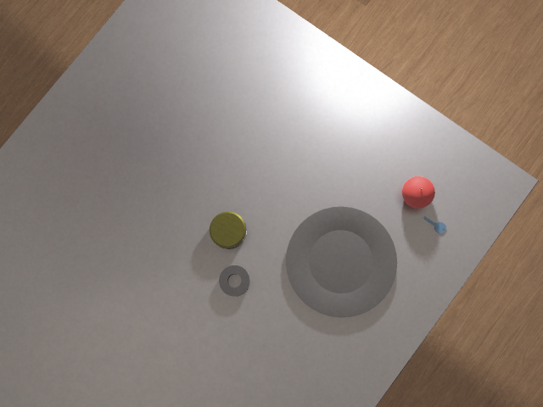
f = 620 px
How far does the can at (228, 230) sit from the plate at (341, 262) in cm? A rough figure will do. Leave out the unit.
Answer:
27
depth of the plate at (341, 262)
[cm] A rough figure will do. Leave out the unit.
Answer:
144
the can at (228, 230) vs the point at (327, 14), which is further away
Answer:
point at (327, 14)
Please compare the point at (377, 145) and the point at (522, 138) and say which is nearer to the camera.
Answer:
point at (377, 145)
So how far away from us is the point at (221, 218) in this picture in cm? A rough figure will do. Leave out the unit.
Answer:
144
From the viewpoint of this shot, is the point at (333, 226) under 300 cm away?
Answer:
Yes.
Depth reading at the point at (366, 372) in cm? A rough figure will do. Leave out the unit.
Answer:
140
